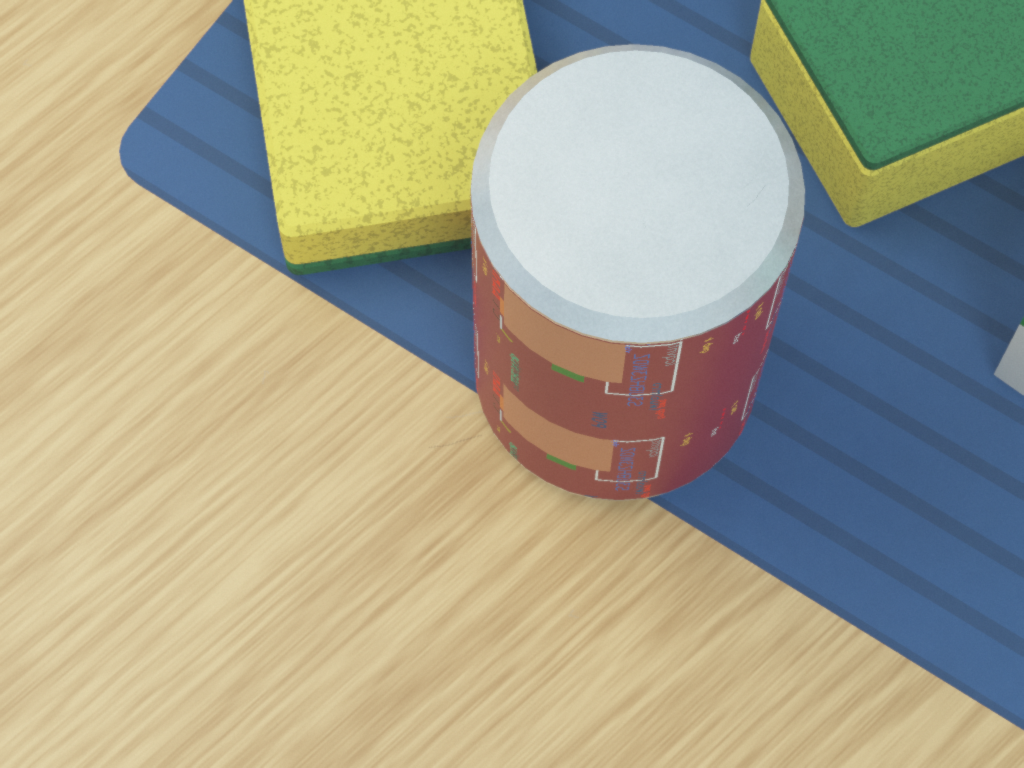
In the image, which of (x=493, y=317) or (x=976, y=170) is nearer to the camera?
(x=493, y=317)

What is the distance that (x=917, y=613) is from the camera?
582mm

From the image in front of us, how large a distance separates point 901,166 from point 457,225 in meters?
0.117

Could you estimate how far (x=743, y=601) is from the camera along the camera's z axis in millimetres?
583

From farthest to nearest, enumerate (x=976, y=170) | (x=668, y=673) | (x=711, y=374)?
(x=976, y=170) → (x=668, y=673) → (x=711, y=374)

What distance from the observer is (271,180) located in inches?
23.65

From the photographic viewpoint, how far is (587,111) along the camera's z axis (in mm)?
512

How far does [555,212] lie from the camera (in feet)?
1.647

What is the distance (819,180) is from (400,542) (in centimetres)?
15.4

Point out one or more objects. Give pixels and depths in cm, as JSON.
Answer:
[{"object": "can", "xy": [628, 266], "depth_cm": 49.7}]

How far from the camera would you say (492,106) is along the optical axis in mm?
607

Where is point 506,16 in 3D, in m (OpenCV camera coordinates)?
(-0.001, -0.099, 0.618)

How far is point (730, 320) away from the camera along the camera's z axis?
49.8 cm

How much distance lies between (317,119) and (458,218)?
46 millimetres

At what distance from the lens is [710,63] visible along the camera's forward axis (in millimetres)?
520

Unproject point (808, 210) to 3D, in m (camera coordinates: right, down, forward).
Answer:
(0.081, -0.047, 0.626)

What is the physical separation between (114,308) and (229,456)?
0.053 meters

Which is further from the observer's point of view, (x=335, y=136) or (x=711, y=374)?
(x=335, y=136)
